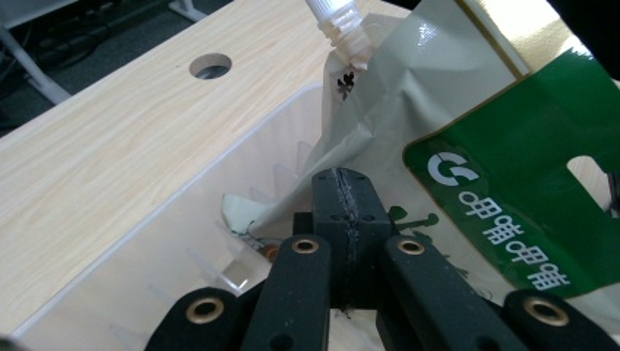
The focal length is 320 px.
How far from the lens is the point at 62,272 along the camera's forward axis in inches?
9.37

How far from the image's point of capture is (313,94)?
0.22 meters

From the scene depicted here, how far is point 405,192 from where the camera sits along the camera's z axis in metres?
0.11

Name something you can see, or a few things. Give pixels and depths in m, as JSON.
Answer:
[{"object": "green pouch", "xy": [512, 212], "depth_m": 0.116}]

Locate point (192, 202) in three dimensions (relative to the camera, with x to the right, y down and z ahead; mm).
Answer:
(-66, 15, 177)

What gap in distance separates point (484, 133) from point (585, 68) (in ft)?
0.11

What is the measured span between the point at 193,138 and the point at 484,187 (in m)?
0.27

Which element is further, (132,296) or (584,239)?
(132,296)

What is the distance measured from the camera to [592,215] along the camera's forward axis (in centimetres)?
10.7

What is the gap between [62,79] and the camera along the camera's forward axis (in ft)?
4.56

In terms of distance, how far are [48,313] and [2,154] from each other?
0.841ft

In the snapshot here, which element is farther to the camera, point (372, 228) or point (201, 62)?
point (201, 62)

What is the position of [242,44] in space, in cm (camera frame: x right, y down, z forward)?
(-8.6, -16.5, 39.8)

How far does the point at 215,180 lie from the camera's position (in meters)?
0.18

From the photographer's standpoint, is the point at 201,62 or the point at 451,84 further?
the point at 201,62

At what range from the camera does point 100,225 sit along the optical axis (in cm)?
25.8

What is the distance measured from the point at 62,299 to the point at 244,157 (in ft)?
0.36

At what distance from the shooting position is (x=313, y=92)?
0.720ft
